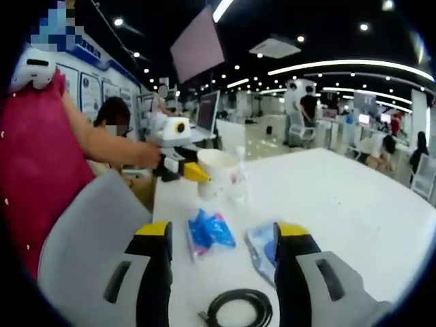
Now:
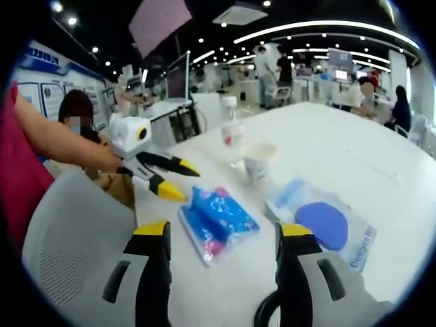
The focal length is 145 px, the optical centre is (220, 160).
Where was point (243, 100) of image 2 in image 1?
[269, 134]
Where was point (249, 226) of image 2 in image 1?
[229, 243]
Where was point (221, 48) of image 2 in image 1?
[255, 78]
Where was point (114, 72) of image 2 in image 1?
[151, 80]
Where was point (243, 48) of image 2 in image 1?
[276, 81]
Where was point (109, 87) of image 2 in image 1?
[144, 93]
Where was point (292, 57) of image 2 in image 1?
[320, 96]
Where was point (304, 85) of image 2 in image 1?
[328, 127]
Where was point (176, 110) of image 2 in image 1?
[201, 140]
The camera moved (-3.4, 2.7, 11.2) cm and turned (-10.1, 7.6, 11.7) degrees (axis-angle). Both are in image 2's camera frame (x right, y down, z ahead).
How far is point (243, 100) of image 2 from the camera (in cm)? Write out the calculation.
Same point in image 1: (269, 134)
Lens distortion: too large to triangulate
Estimated depth ≈ 484.8 cm
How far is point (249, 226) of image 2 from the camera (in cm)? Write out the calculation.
Same point in image 1: (229, 243)
Lens distortion: too large to triangulate
Estimated depth ≈ 20.7 cm
